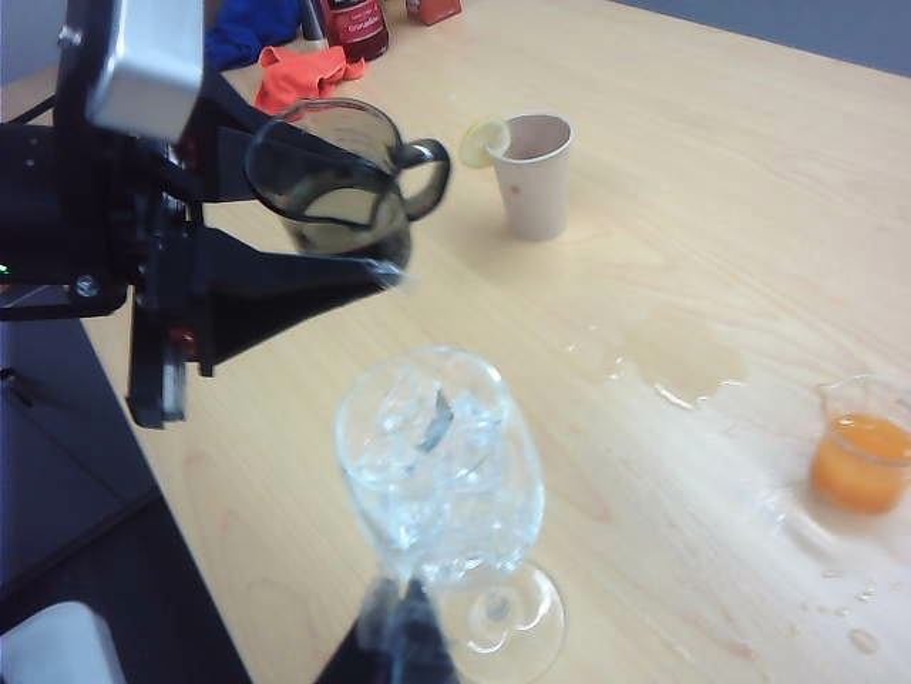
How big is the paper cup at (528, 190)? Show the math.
True size ≈ 10.6 cm
Endpoints: (524, 238), (535, 114)
Size in the image = √((535 - 524)² + (238 - 114)²) = 124 px
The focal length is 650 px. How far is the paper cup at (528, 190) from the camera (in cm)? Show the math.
Depth = focal length × true size / size in the image = 650 × 10.6 / 124 = 55.6 cm
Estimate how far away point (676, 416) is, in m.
0.441
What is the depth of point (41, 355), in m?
1.057
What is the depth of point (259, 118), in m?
0.268
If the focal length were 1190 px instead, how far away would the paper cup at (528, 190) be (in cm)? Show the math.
Depth = focal length × true size / size in the image = 1190 × 10.6 / 124 = 101.7 cm
